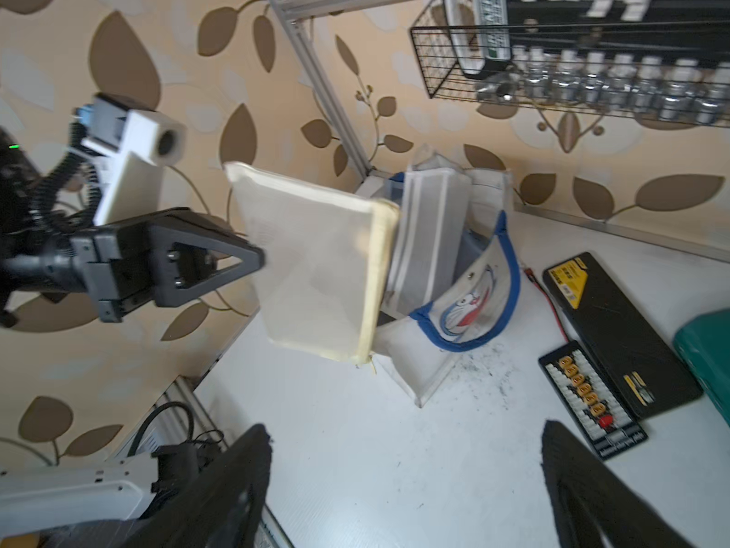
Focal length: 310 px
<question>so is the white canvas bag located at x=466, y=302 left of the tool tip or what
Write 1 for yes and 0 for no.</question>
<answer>0</answer>
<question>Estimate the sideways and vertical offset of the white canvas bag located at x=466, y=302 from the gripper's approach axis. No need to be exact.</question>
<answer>Right by 0.09 m / down by 0.14 m.</answer>
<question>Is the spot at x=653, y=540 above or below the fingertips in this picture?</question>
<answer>Below.</answer>
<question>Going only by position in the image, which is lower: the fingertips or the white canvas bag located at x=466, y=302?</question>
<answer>The fingertips.</answer>
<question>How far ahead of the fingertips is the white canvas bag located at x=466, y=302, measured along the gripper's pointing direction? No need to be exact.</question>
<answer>0.29 m.</answer>
